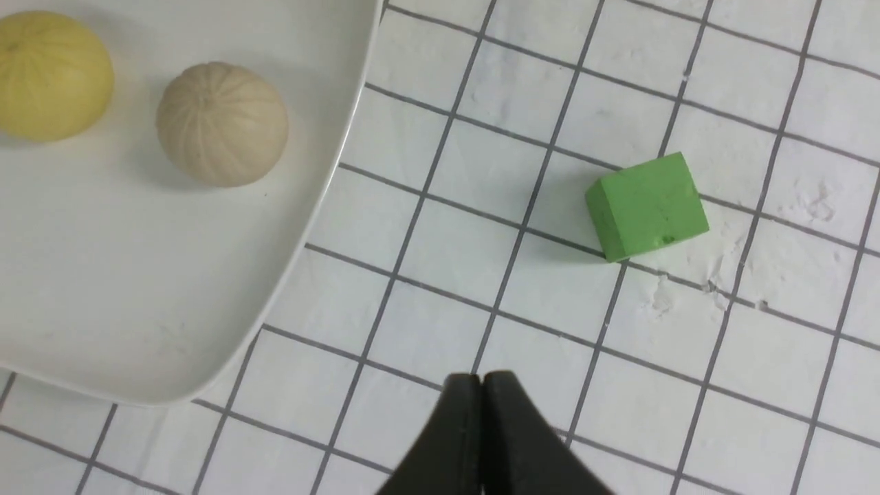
What width must the gripper clear to close on the cube at 645,205?
(a) 0.046 m
(b) 0.023 m
(c) 0.032 m
(a)
How far does the cube at 645,205 lie from the point of view of this shot?
(a) 0.253 m
(b) 0.156 m
(a)
